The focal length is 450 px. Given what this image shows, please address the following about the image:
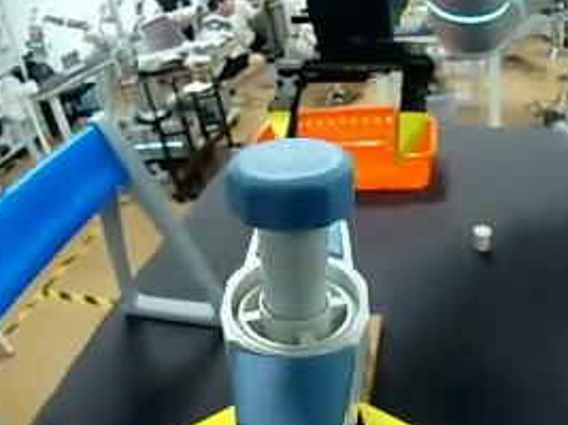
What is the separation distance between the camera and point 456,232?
583 mm

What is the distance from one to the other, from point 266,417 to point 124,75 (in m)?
3.090

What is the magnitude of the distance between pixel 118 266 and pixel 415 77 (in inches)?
15.88

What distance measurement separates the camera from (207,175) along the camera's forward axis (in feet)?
8.664

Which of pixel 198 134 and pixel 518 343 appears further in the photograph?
pixel 198 134

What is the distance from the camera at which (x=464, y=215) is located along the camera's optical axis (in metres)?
0.610

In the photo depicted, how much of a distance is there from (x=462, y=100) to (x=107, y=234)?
2.757m

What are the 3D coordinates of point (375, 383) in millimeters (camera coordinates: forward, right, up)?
(413, 89, -167)

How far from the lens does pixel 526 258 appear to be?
20.13 inches

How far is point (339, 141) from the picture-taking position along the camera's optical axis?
2.676ft

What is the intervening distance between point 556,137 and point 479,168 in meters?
0.220

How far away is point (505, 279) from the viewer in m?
0.490

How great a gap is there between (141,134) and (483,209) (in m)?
2.695

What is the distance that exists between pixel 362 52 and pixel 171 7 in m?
5.950

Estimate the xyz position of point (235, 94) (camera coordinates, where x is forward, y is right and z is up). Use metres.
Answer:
(4.052, -0.450, 1.088)

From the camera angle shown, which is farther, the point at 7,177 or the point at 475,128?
the point at 7,177

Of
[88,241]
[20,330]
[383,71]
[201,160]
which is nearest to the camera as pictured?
[383,71]

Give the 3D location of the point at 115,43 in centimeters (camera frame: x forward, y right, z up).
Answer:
(274.3, -112.6, 114.6)

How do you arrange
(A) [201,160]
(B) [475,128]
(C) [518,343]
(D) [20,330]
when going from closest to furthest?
(C) [518,343]
(B) [475,128]
(D) [20,330]
(A) [201,160]

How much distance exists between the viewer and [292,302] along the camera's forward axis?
0.076 m

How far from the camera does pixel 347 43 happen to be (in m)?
0.367

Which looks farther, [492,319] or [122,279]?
[122,279]

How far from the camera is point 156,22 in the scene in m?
2.295
